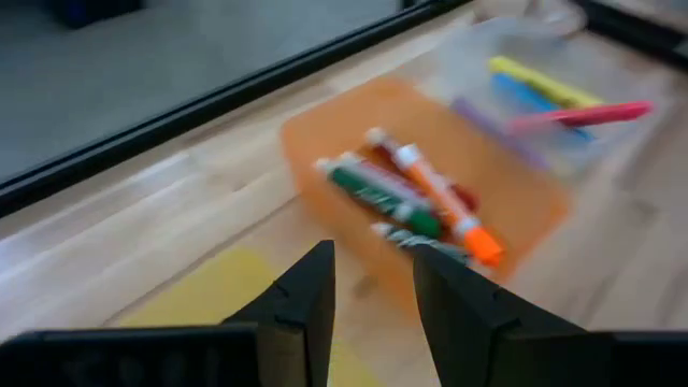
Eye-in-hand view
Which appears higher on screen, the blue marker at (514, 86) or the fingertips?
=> the blue marker at (514, 86)
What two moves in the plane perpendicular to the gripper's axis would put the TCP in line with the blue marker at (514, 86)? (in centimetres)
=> right by 16.7 centimetres; up by 4.0 centimetres
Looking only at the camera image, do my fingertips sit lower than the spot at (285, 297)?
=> no
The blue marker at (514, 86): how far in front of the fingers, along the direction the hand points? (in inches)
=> 11.4 inches
